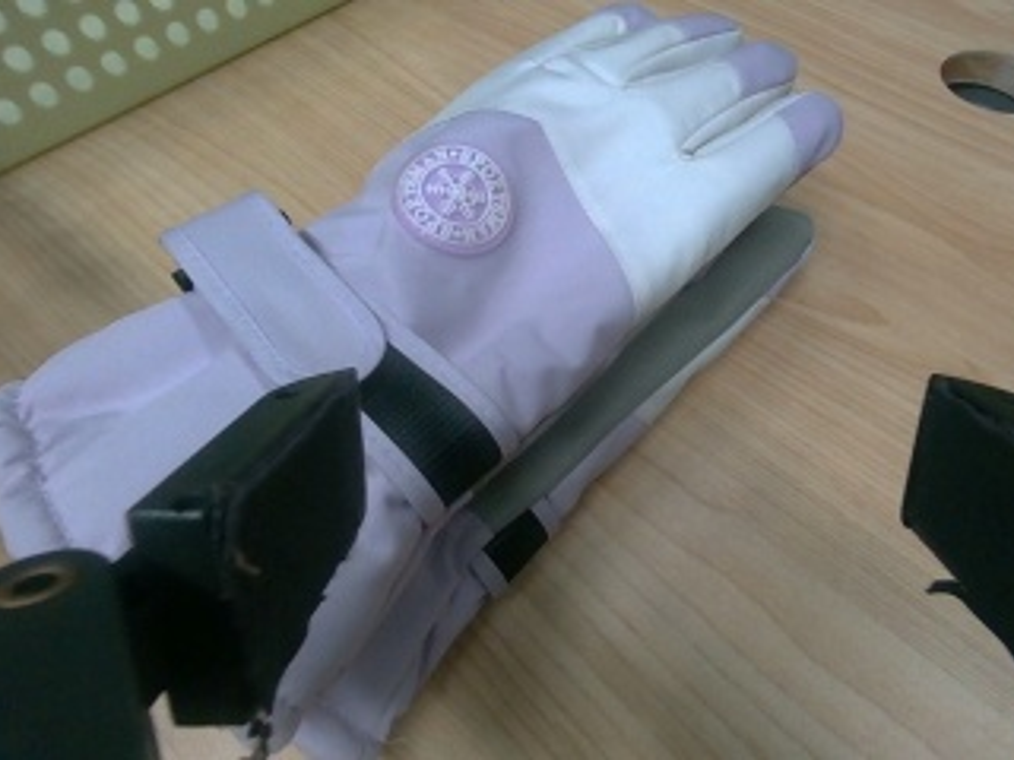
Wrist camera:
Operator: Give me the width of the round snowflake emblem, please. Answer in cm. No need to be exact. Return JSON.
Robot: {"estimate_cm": 3}
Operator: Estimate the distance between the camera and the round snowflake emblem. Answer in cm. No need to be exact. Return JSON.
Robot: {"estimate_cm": 16}
